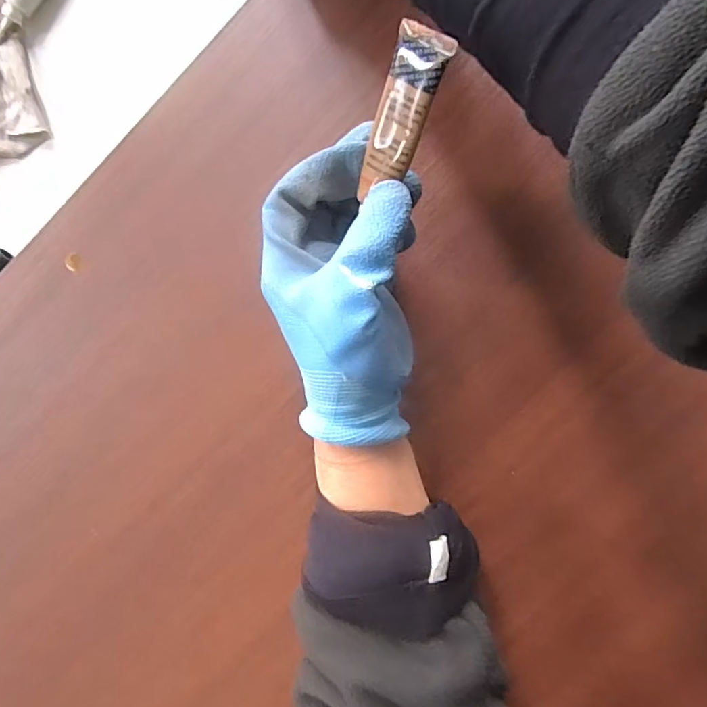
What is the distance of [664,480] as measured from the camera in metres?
0.366

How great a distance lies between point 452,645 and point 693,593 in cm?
19.6

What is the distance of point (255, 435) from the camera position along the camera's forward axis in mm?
350

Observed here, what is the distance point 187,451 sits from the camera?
348mm

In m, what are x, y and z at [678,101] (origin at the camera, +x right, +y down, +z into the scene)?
(0.100, -0.078, 0.167)

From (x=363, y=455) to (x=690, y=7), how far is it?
0.719 ft

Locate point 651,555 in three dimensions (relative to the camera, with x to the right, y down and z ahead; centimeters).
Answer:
(19.3, 13.1, 37.1)

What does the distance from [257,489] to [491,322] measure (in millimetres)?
190

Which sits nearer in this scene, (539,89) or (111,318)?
(539,89)

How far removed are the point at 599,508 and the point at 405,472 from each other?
0.152 m

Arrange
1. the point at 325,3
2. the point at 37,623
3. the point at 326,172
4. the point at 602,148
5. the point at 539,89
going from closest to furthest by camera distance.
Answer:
the point at 602,148 < the point at 539,89 < the point at 326,172 < the point at 325,3 < the point at 37,623

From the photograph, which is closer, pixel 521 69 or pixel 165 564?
pixel 521 69

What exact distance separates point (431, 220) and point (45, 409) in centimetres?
29.1

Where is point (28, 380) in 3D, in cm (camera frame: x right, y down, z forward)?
(-22.4, 1.9, 34.6)

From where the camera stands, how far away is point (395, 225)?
249 mm

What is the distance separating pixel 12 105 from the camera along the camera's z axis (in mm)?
343

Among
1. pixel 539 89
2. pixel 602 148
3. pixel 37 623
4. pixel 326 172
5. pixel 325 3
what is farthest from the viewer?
pixel 37 623

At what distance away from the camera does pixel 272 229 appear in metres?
0.269

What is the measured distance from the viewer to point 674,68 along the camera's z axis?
0.552ft

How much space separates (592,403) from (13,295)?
394mm

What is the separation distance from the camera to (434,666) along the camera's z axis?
0.273 meters

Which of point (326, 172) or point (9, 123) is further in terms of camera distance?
point (9, 123)

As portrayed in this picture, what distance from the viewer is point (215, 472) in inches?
13.72
